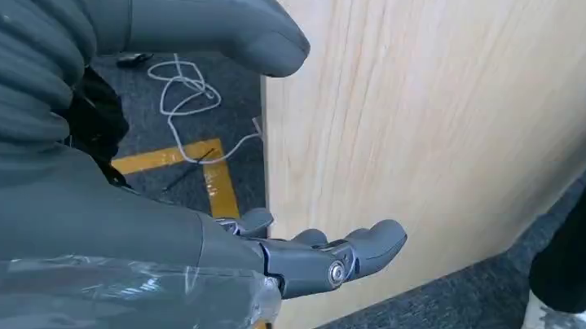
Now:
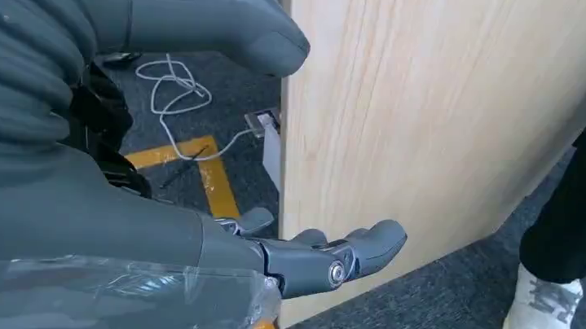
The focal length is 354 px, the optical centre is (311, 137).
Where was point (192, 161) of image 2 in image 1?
[197, 164]
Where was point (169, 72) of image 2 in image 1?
[178, 73]
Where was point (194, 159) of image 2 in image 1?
[199, 162]
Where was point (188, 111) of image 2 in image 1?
[197, 112]
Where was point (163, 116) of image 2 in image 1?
[171, 117]
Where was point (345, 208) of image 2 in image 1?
[338, 226]
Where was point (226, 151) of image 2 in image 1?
[231, 154]
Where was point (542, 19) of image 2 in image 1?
[555, 33]
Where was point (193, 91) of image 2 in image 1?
[203, 93]
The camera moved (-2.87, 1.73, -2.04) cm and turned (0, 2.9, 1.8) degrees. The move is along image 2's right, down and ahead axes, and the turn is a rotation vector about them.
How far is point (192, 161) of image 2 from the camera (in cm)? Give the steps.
In image 1: (197, 164)
Lens distortion: small
With the camera's turn undone = (197, 164) rotated by (0, -2.9, -1.8) degrees = (178, 168)
Shift in x = 178 − 192 = -14 px
Pixels from centre = 178 − 311 = -133 px
Depth = (focal length × move right − pixels from centre × move ahead) ÷ shift = (354 × (-2.87) − (-133) × (-2.04)) ÷ (-14) = (-1015.98 − 271.32) ÷ (-14) = -1287.3 ÷ (-14) = 92.0 cm
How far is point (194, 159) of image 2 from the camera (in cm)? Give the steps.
In image 1: (199, 162)
Lens distortion: small
With the camera's turn undone = (199, 162) rotated by (0, -2.9, -1.8) degrees = (180, 166)
Shift in x = 180 − 194 = -14 px
Pixels from centre = 180 − 311 = -131 px
Depth = (focal length × move right − pixels from centre × move ahead) ÷ shift = (354 × (-2.87) − (-131) × (-2.04)) ÷ (-14) = (-1015.98 − 267.24) ÷ (-14) = -1283.22 ÷ (-14) = 91.7 cm
